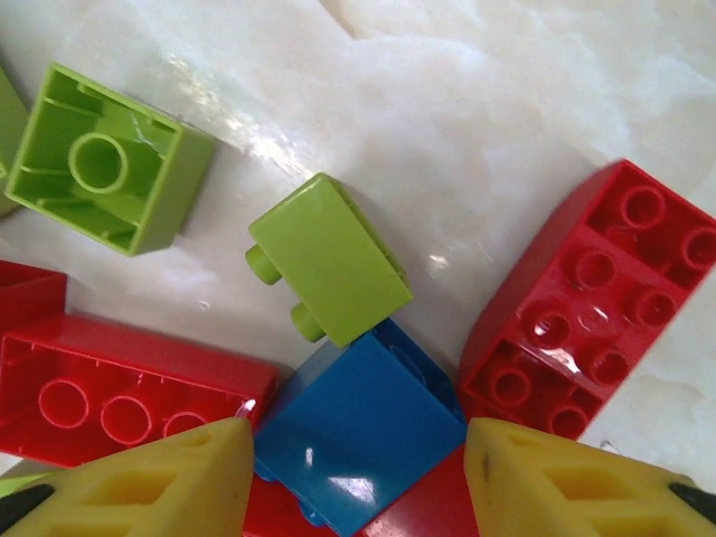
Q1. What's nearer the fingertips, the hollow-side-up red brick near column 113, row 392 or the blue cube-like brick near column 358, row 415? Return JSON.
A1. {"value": "blue cube-like brick"}

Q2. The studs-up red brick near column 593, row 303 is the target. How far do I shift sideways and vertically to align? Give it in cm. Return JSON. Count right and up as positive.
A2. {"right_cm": 5.3, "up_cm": 2.3}

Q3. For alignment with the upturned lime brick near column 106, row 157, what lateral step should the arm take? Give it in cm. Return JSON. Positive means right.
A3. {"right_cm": -5.9}

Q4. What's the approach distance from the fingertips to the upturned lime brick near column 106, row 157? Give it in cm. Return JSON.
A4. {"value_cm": 3.5}

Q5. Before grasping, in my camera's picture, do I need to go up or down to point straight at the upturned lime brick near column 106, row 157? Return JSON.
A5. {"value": "up"}

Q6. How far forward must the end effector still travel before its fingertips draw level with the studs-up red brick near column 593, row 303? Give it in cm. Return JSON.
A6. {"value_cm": 1.7}

